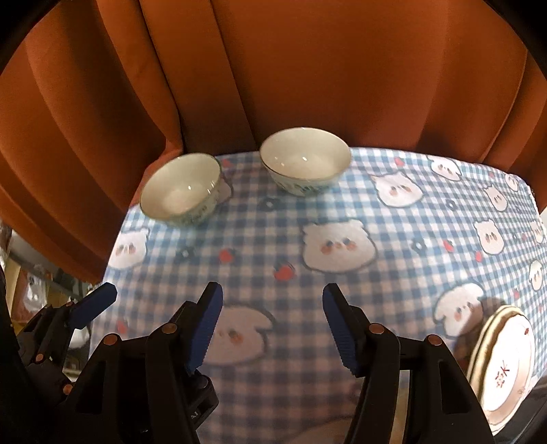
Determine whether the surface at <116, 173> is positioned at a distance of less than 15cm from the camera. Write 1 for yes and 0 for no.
0
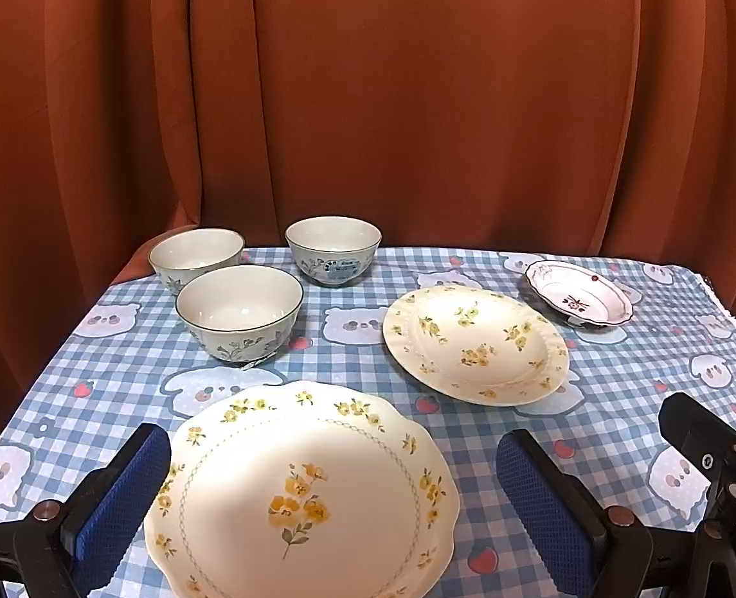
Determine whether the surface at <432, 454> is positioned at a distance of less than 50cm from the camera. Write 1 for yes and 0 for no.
1
